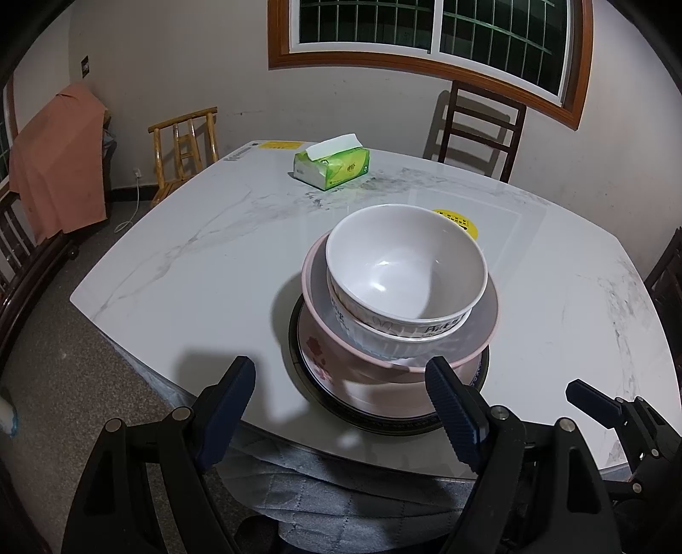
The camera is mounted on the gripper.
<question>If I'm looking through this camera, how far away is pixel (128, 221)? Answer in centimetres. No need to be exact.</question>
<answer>Maybe 149 cm.</answer>
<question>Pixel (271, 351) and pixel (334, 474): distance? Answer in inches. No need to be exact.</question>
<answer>Just about 6 in.</answer>
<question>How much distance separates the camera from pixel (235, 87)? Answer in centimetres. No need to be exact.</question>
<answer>Roughly 99 cm from the viewpoint.</answer>
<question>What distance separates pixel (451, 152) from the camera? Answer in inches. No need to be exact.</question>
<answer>Roughly 41 in.</answer>
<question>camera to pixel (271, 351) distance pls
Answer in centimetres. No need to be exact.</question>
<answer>The depth is 25 cm.</answer>
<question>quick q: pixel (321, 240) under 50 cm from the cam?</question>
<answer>yes</answer>
